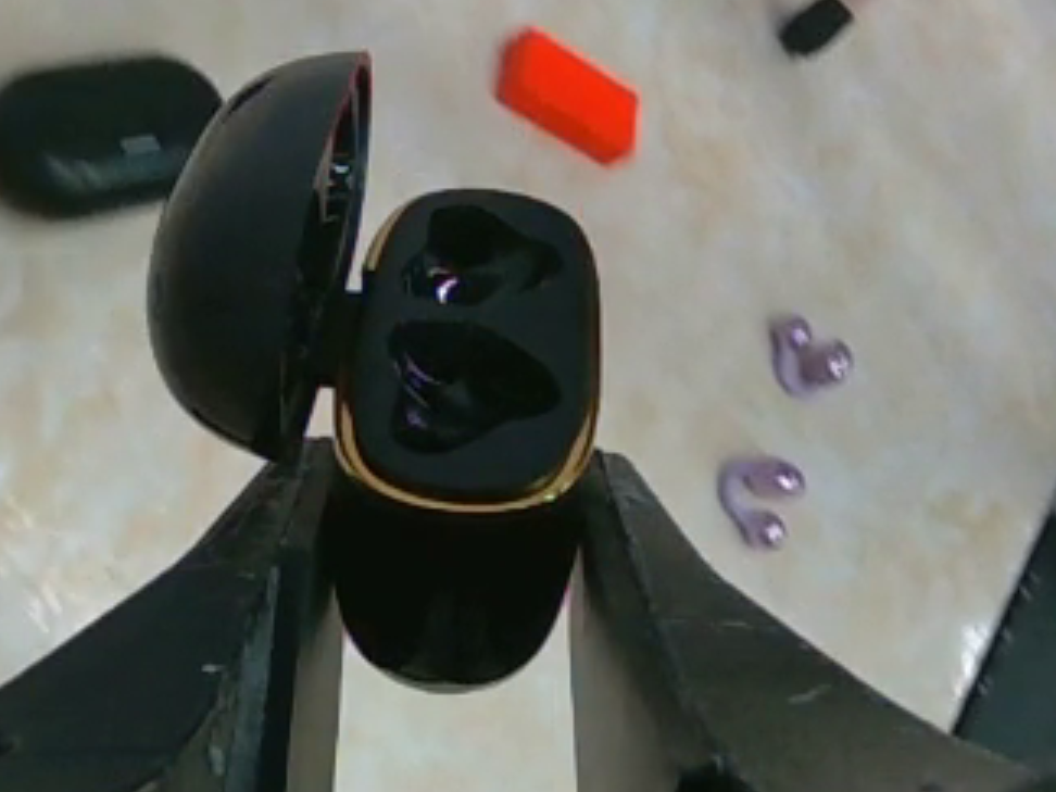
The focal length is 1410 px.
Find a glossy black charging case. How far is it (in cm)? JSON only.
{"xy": [451, 353], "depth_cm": 12.9}
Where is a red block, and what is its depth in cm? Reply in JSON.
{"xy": [555, 92], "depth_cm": 46.0}
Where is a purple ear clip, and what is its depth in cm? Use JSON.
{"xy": [757, 477], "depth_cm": 46.9}
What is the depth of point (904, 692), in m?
0.49
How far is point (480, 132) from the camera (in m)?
0.45
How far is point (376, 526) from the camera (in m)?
0.12
